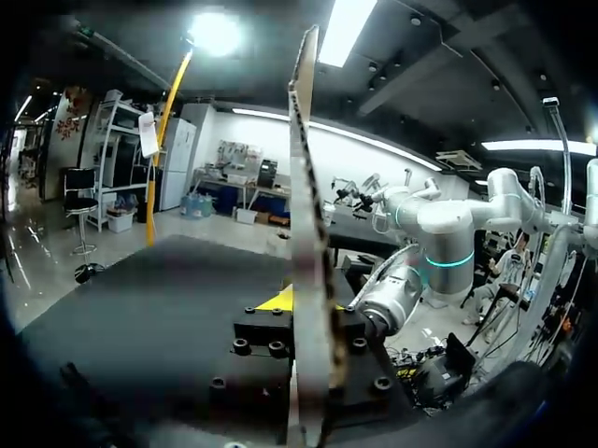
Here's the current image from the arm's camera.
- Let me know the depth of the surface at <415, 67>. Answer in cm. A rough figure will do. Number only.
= 169
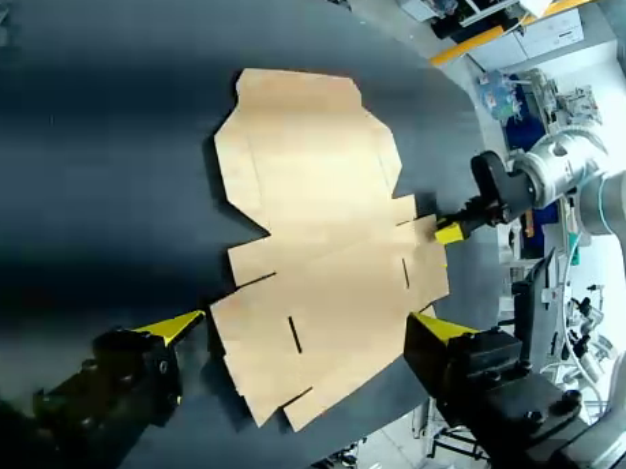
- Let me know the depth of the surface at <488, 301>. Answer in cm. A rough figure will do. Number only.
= 60
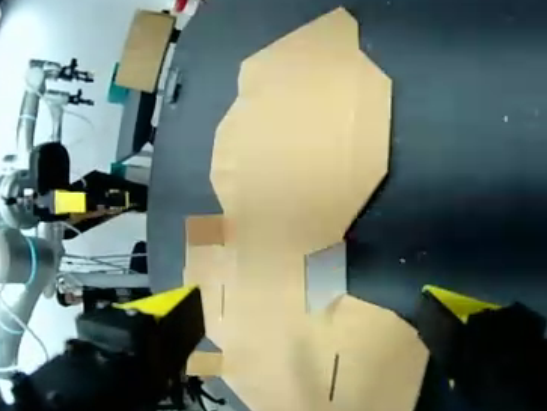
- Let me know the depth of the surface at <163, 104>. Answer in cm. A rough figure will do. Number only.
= 76
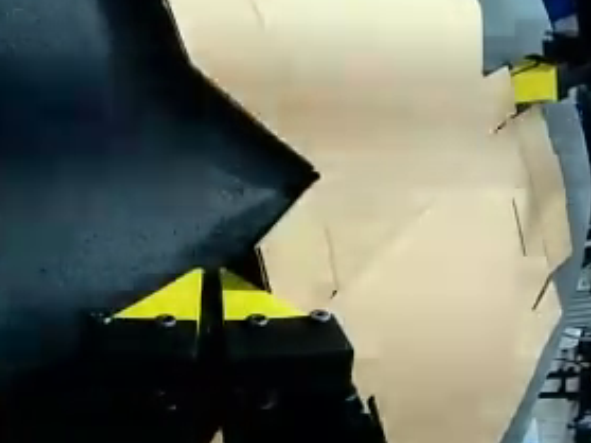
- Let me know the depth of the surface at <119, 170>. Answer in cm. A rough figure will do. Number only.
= 10
